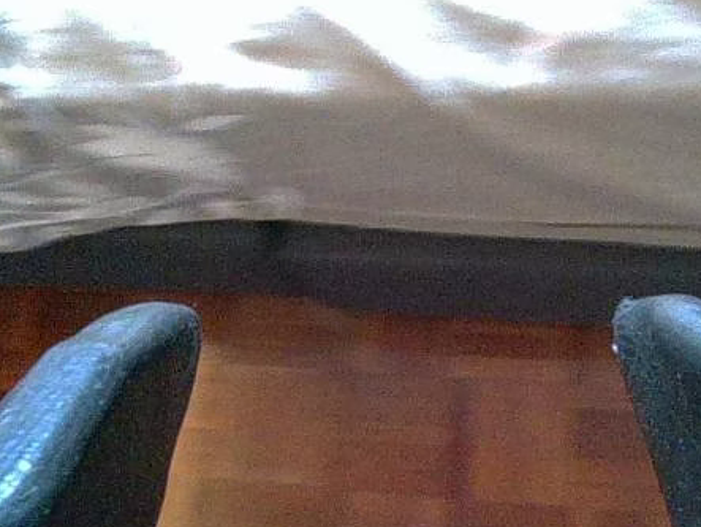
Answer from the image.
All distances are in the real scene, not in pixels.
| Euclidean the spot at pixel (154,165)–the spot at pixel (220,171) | 4 cm. |
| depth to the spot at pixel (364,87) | 30 cm. |
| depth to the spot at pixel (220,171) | 37 cm. |
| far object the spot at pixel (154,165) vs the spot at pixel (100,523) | The spot at pixel (154,165). |
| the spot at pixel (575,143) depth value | 32 cm. |
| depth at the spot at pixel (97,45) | 30 cm. |
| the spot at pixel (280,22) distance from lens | 29 cm. |
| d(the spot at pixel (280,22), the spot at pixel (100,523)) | 26 cm. |
